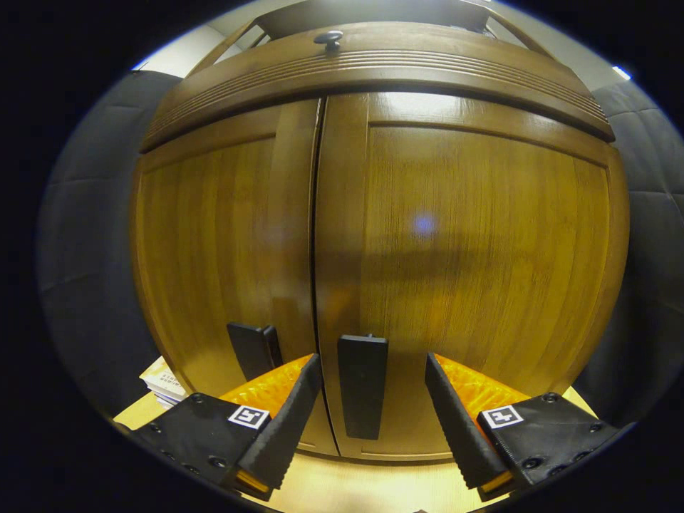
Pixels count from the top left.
[request] Guess how far the spot at pixel x=360, y=263 is from the lens.
[reply] about 14.8cm
[request] Give me the range from the camera to the spot at pixel x=477, y=410.
[reply] about 6.2cm
[request] Give the 3D distance separating the spot at pixel x=323, y=234 and the spot at pixel x=301, y=373.
[reply] about 10.0cm
[request] What's nearer the camera in this picture, the spot at pixel x=323, y=234 or the spot at pixel x=301, y=373?
[reply] the spot at pixel x=301, y=373
[request] The spot at pixel x=398, y=179 or the spot at pixel x=377, y=313, which one's closer?
[reply] the spot at pixel x=398, y=179
[request] Say the depth of the spot at pixel x=442, y=323.
[reply] about 14.4cm
[request] Work out how far the spot at pixel x=398, y=179 is from the spot at pixel x=377, y=313.
[reply] about 10.2cm
